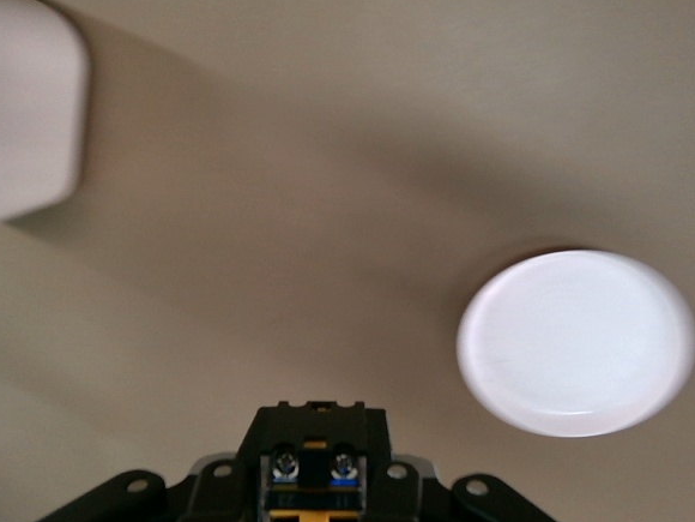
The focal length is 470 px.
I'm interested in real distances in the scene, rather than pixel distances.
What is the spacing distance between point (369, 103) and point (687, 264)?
0.962 feet

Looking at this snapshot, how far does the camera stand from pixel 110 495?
0.106 m

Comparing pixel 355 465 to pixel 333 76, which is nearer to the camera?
pixel 355 465

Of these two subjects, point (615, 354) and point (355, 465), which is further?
point (615, 354)

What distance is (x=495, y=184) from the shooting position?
1.278ft

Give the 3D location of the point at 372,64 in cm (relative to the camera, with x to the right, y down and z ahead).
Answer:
(2.0, -16.2, 38.5)

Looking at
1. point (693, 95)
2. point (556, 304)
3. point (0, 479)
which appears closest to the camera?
point (693, 95)

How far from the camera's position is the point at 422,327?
448 mm

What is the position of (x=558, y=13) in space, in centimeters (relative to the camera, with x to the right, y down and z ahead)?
(15.6, -18.3, 34.0)

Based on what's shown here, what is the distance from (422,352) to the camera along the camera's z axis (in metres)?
0.456

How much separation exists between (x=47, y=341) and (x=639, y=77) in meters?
0.686

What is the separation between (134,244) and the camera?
0.504m

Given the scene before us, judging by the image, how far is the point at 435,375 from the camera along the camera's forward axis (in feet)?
1.509

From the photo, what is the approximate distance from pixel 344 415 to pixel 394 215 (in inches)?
11.77

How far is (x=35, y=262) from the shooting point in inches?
21.60

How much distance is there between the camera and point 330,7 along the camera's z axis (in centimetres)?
37.9
